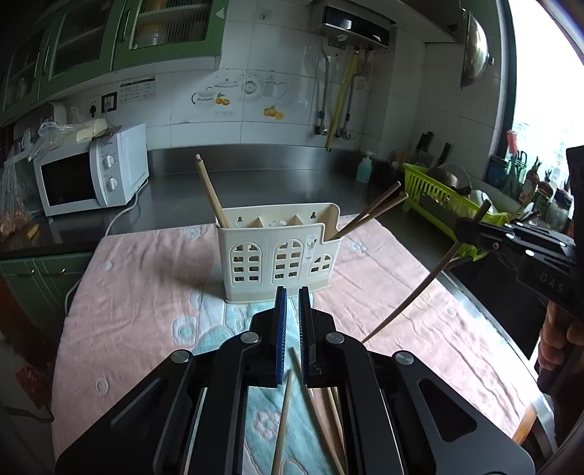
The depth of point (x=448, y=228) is 63 cm.
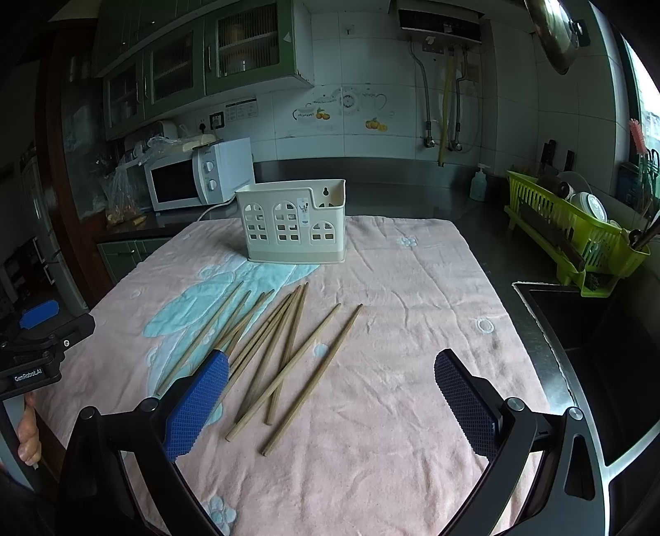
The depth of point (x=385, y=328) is 33 cm.
